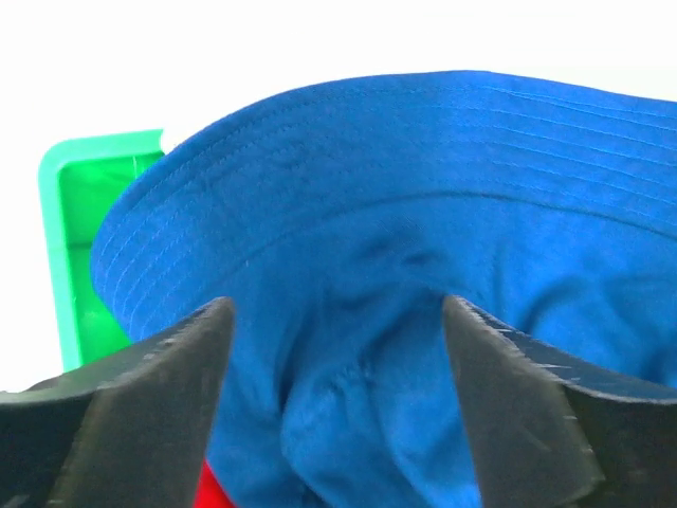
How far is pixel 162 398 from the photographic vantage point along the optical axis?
0.090 meters

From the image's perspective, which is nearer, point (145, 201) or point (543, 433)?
point (543, 433)

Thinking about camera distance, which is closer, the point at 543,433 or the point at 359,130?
the point at 543,433

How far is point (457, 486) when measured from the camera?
0.514 ft

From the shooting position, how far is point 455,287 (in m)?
0.169

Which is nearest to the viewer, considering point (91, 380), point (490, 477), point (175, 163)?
point (91, 380)

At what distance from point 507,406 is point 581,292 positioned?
0.097m

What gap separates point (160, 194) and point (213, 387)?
0.082 m

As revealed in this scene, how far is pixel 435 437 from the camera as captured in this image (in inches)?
6.37

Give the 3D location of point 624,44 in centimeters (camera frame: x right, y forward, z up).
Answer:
(11.7, 17.0, 8.5)

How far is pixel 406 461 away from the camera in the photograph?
16.1 centimetres

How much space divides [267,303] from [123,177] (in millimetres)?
105

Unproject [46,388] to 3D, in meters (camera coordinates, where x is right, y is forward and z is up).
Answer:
(-0.051, 0.070, -0.024)

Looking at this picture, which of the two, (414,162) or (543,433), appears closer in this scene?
(543,433)

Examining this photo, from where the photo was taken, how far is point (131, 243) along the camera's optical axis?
0.169m

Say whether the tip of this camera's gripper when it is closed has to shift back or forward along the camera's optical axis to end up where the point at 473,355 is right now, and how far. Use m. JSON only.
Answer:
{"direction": "back", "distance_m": 0.034}

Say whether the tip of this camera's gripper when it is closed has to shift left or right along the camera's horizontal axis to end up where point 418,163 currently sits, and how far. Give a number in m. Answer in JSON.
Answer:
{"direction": "right", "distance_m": 0.033}

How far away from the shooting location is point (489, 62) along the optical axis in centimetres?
17.3

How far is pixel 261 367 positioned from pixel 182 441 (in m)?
0.067

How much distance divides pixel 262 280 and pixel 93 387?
99mm

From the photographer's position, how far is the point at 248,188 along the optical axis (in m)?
0.164

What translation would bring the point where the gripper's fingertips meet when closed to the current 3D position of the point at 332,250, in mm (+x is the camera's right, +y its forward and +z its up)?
(-2, 18, 18)

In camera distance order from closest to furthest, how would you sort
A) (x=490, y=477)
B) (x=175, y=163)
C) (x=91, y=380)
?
(x=91, y=380) → (x=490, y=477) → (x=175, y=163)

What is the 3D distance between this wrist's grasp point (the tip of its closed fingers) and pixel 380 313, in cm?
2.5

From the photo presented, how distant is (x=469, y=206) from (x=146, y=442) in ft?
0.452

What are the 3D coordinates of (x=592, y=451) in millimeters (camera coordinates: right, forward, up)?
(38, 61, -30)

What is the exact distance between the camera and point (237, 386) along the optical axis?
0.552ft
